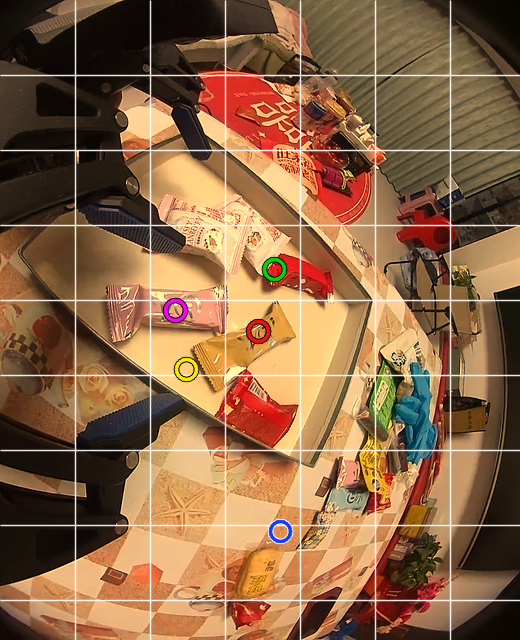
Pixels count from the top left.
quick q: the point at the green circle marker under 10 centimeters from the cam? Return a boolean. False
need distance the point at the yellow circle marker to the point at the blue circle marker 20.2 centimeters
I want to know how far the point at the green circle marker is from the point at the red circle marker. 6.3 centimeters
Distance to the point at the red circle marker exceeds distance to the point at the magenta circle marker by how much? 3.0 centimeters
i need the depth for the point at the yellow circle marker 18.3 centimeters
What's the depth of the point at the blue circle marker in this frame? 19.0 centimeters
